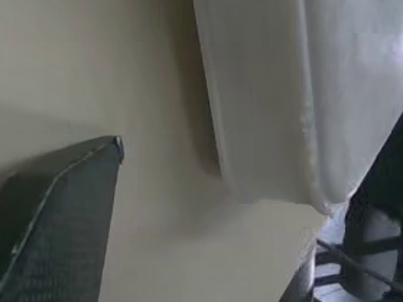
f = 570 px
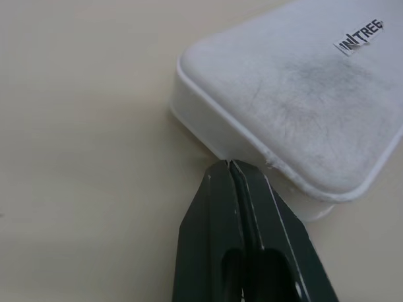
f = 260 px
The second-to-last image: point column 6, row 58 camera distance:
8.8 cm
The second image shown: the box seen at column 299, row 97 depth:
9.7 cm
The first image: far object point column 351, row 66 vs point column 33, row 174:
point column 351, row 66
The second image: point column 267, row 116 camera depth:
8.8 cm
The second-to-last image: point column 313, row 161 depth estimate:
11.3 cm
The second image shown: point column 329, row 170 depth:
8.2 cm
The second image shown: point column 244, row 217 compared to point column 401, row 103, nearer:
point column 244, row 217
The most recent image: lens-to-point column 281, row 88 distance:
9.7 cm
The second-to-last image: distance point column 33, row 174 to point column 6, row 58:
2.1 cm
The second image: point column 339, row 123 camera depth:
9.4 cm
